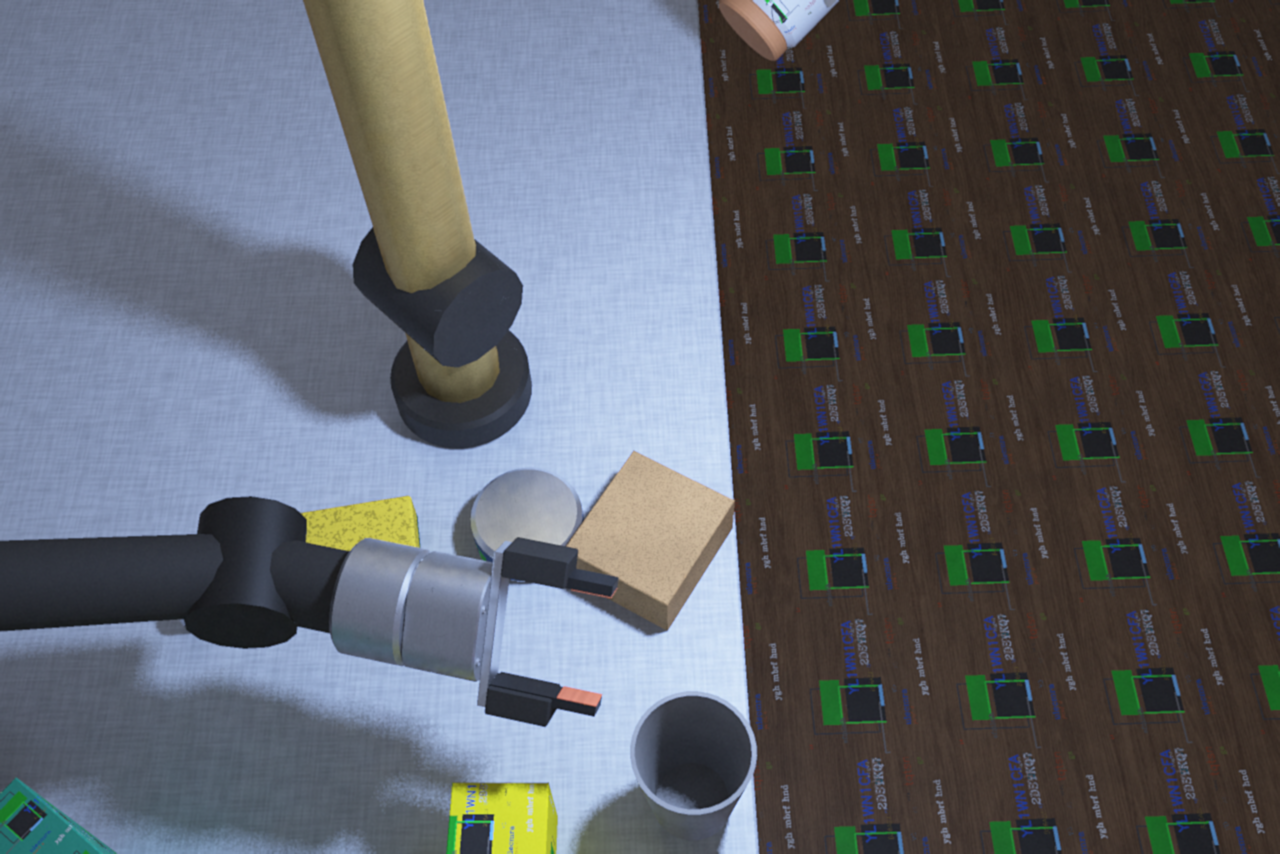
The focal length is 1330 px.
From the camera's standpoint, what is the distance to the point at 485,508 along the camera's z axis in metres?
1.01

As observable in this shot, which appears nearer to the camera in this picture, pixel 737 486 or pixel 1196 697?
pixel 1196 697

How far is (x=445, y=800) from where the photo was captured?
36.45 inches

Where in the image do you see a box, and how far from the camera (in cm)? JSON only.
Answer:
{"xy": [653, 537], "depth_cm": 98.0}

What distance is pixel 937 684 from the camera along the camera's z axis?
1.80 metres

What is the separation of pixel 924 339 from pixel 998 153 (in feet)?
1.42

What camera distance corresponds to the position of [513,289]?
978mm

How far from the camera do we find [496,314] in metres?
0.98

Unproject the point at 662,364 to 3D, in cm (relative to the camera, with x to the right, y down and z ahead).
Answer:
(1.9, -5.2, 112.0)

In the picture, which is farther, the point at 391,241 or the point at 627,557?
the point at 627,557

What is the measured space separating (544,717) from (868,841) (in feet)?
3.31

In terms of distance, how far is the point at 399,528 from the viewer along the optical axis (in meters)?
1.01

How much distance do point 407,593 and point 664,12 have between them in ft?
2.56

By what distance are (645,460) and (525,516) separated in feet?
0.33

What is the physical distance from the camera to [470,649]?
2.604ft

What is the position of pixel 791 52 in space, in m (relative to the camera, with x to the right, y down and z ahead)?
(0.280, -0.693, 2.468)

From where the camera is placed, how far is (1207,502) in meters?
1.94

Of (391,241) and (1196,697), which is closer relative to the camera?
(391,241)
